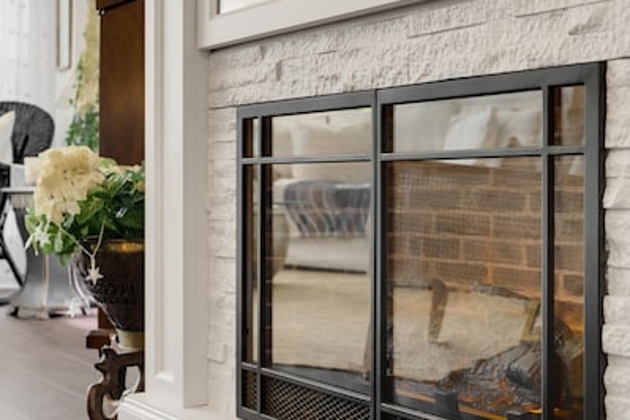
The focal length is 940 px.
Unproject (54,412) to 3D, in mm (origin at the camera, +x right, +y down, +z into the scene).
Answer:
(-672, 523, 2395)

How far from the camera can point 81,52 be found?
5.30 m

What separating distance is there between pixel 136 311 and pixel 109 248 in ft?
0.51

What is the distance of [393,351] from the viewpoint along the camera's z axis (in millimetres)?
1447

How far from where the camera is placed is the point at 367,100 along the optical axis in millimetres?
1479

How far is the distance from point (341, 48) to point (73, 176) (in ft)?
2.65

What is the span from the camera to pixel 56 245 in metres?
2.06

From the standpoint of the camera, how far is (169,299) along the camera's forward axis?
1860 millimetres

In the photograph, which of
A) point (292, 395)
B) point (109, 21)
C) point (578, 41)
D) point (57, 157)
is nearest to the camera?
point (578, 41)

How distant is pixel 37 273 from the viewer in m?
4.28

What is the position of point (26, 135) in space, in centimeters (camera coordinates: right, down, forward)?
(-158, -41, 509)

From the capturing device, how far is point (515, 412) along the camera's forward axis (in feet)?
4.17

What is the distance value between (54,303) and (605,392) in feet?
11.4

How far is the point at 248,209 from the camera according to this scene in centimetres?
173

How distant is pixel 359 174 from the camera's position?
59.8 inches

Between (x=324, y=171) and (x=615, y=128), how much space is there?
566mm

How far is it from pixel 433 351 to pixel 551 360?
234mm

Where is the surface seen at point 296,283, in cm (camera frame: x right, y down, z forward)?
(-3, 13, 164)

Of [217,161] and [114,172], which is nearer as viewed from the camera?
[217,161]

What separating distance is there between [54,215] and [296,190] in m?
0.67

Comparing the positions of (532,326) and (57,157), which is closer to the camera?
(532,326)

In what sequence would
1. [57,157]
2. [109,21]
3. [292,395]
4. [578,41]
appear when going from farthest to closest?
[109,21], [57,157], [292,395], [578,41]

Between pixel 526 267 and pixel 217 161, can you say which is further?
pixel 217 161
